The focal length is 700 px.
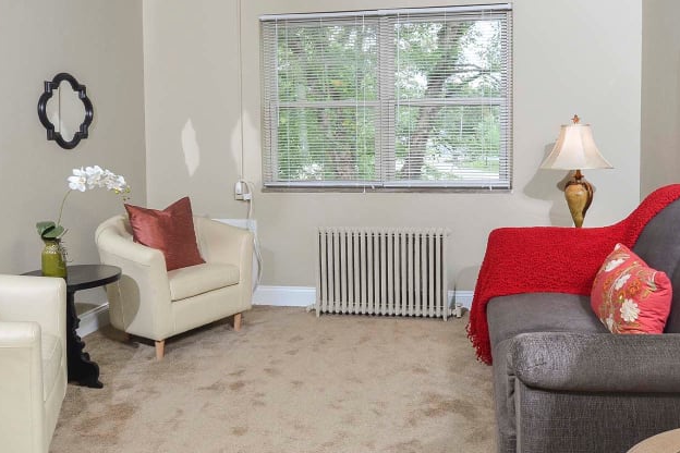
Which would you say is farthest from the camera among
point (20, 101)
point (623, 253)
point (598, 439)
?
point (20, 101)

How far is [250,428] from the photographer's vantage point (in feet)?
9.97

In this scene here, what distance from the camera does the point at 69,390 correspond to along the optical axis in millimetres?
3526

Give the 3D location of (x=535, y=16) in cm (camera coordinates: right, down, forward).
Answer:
(133, -142, 473)

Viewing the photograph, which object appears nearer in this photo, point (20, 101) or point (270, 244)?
point (20, 101)

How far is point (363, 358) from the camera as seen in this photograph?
3.99 meters

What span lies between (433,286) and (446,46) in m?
1.68

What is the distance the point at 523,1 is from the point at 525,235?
2035mm

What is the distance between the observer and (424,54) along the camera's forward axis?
16.1 ft

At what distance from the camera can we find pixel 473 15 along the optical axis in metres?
4.82

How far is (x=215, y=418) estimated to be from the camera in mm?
3153

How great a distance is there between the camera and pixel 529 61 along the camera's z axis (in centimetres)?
477

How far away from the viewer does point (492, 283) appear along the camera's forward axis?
3.32m

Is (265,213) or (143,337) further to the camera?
(265,213)

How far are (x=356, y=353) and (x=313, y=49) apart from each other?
2.28 metres

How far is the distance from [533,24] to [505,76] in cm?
39

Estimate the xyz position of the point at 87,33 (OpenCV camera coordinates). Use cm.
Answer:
(-163, -125, 462)

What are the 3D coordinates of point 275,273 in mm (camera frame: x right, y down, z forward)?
(-486, 357, 5334)

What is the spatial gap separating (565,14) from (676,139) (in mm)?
1262

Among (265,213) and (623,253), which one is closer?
(623,253)

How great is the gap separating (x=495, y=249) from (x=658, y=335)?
6.36ft

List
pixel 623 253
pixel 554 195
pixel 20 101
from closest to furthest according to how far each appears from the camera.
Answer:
pixel 623 253
pixel 20 101
pixel 554 195

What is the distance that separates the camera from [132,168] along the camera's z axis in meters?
5.22
